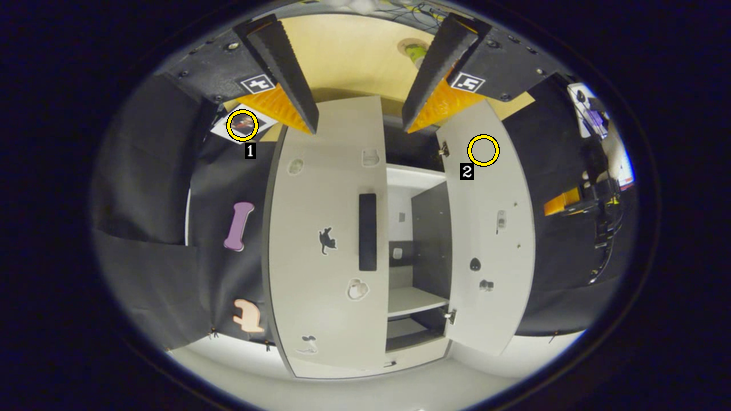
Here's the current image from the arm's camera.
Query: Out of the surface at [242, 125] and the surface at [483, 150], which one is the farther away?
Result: surface at [242, 125]
